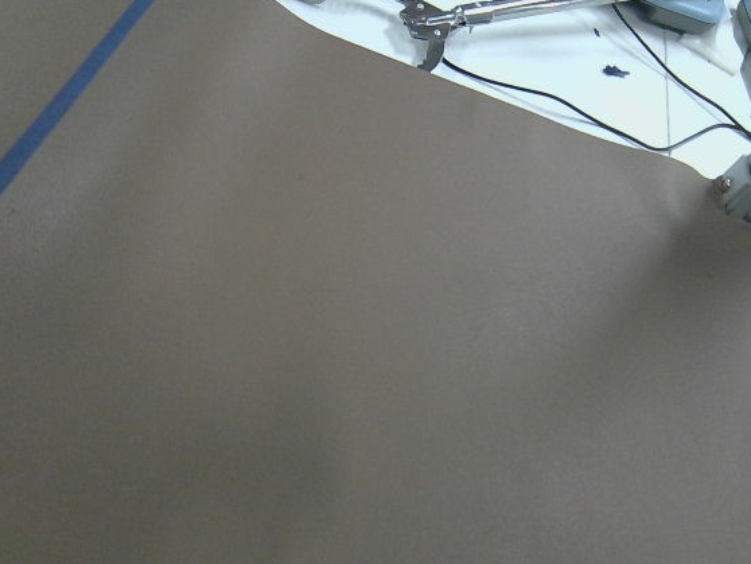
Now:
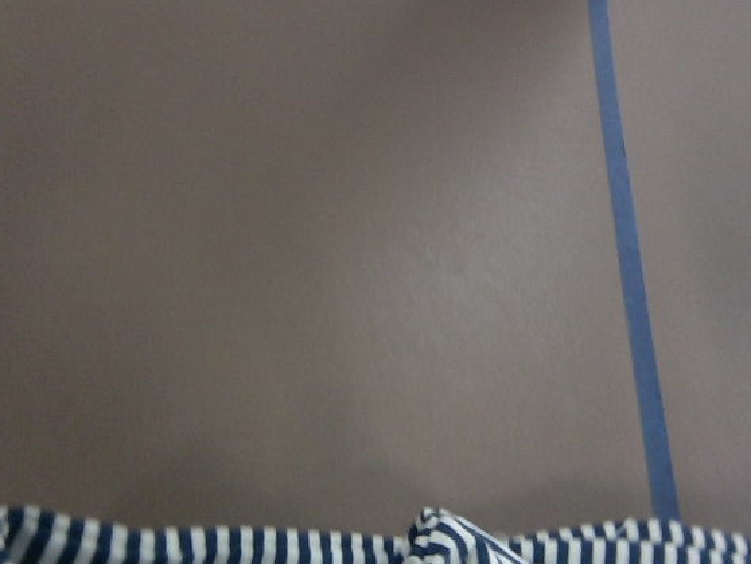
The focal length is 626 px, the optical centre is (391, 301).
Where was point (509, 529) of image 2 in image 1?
out of view
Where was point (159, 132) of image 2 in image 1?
[464, 377]
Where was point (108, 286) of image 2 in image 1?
[433, 494]
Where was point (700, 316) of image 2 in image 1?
out of view
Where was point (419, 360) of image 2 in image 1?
out of view
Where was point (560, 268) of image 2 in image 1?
[749, 523]
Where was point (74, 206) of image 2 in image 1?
[411, 429]
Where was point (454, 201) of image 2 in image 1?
[667, 455]
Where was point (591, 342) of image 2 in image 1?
out of view
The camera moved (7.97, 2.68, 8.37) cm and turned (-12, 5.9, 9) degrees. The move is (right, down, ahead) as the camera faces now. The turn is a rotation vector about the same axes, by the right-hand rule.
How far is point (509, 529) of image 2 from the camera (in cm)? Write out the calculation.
In image 1: out of view, so can't triangulate
Depth ≈ 18.6 cm
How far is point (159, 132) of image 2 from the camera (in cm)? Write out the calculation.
In image 1: (464, 377)
Lens distortion: small
Without the rotation = (464, 377) rotated by (12, -5.9, -9) degrees = (400, 239)
Disparity in x = 400 - 159 = 241 px
Pixels from centre = 400 - 391 = 9 px
Depth = (focal length * move right - pixels from centre * move ahead) / disparity = (626 * 7.97 - 9 * 8.37) / 241 = (4989.22 - 75.33) / 241 = 4913.89 / 241 = 20.4 cm
